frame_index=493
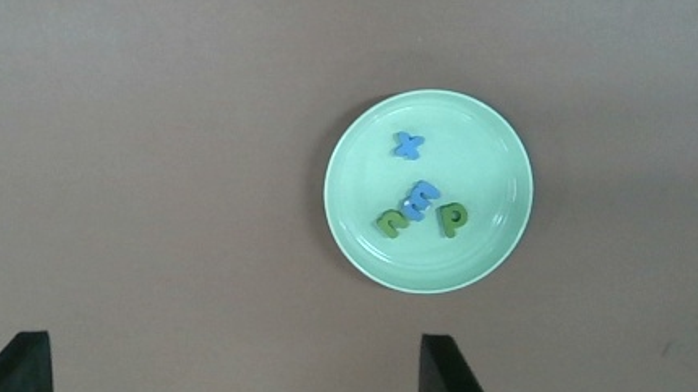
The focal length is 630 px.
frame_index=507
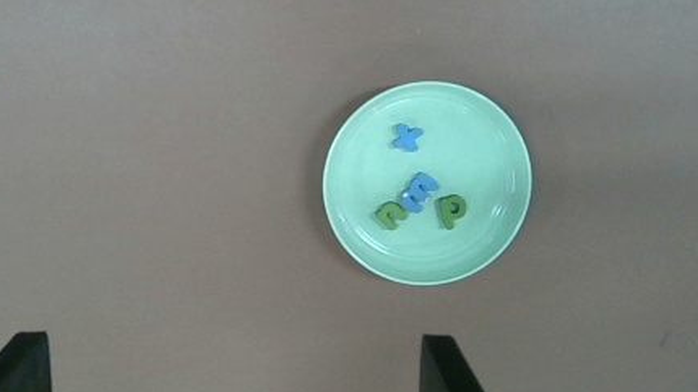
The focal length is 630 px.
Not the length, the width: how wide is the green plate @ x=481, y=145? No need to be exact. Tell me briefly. 20 cm or so.
